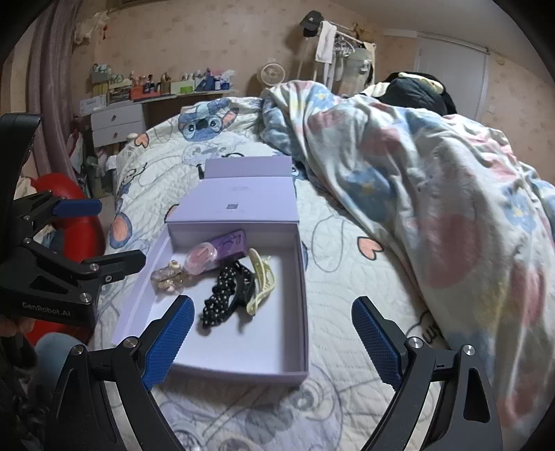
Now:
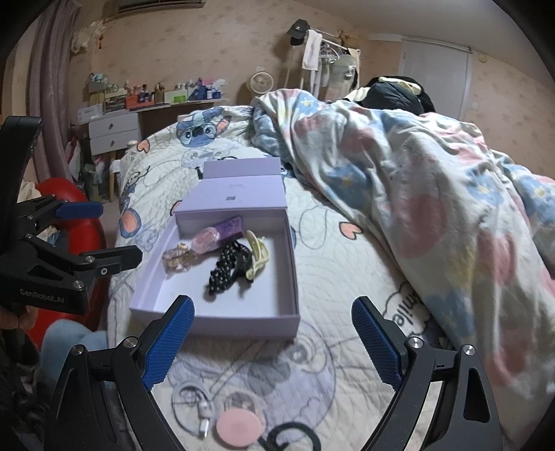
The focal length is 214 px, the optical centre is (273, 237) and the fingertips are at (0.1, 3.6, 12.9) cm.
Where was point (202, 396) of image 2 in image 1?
[195, 441]
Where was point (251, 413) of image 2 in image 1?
out of view
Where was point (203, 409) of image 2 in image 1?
out of view
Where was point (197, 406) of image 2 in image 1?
[190, 449]
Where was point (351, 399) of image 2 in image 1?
[357, 446]
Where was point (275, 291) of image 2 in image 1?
[280, 327]
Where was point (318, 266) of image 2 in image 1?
[332, 295]
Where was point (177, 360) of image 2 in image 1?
[168, 400]
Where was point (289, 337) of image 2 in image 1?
[294, 385]
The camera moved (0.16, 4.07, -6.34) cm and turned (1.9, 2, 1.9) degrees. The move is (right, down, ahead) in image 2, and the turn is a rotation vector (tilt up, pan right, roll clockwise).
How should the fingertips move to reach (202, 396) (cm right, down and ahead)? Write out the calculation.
Match in image 1: (195, 441)
Lens distortion: too large to triangulate
Depth by eye ≈ 19.7 cm
Right of the camera ≈ -8.6 cm
Down from the camera ≈ 19.4 cm
From the fingertips = (right, down, depth) − fingertips = (-8.6, 19.4, 19.7) − (0.1, 3.6, 12.9) = (-8.7, 15.8, 6.8) cm
Between the fingers? no
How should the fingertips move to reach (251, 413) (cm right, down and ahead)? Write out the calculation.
Match in image 1: out of view, so can't triangulate
Depth by eye ≈ 17.8 cm
Right of the camera ≈ -2.4 cm
Down from the camera ≈ 19.7 cm
From the fingertips = (right, down, depth) − fingertips = (-2.4, 19.7, 17.8) − (0.1, 3.6, 12.9) = (-2.5, 16.1, 4.9) cm
Between the fingers? no
